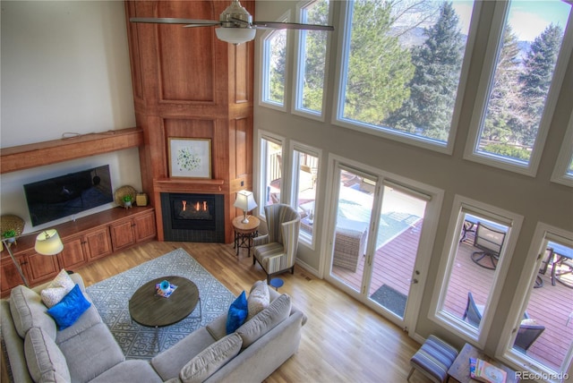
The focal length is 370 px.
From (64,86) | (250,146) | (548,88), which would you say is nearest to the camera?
(548,88)

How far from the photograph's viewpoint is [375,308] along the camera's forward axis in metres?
5.79

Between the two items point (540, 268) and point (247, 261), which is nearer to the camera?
point (540, 268)

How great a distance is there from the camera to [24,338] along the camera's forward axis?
4020 mm

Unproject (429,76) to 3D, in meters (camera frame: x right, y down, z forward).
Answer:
(1.76, -1.42, 4.55)

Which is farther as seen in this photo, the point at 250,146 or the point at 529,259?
the point at 250,146

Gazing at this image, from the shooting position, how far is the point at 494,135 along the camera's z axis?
13.4 feet

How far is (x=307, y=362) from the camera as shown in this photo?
484 cm

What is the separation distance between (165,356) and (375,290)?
10.6ft

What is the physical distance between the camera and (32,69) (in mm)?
5531

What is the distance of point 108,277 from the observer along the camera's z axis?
20.7ft

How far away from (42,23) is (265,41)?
11.1 feet

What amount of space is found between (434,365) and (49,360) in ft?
13.8

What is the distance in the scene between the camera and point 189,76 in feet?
20.9

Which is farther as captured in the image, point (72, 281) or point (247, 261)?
point (247, 261)

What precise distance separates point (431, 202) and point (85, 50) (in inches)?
230

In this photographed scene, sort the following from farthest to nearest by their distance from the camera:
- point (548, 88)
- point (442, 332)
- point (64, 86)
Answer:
point (64, 86)
point (442, 332)
point (548, 88)

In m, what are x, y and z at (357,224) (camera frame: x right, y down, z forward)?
(1.14, 0.52, 5.91)

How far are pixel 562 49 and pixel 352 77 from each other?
2.52m

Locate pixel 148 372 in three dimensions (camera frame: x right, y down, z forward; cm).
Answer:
(-153, 201, 409)

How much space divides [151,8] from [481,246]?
19.4 feet

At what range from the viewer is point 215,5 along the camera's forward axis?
5.94 meters

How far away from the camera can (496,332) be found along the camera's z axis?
4.45 metres
